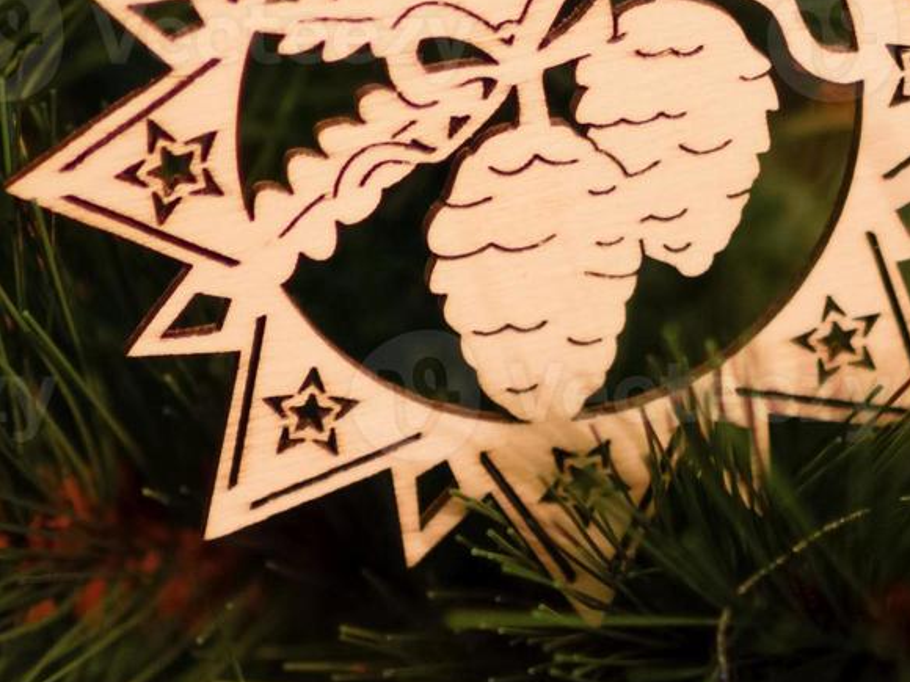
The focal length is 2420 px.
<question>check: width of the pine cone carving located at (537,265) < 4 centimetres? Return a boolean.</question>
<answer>True</answer>
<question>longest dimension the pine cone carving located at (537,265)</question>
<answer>In real life, the pine cone carving located at (537,265) is about 2.6 centimetres long.</answer>
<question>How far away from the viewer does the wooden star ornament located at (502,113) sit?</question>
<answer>The distance between the camera and the wooden star ornament located at (502,113) comes out to 22.2 centimetres.</answer>
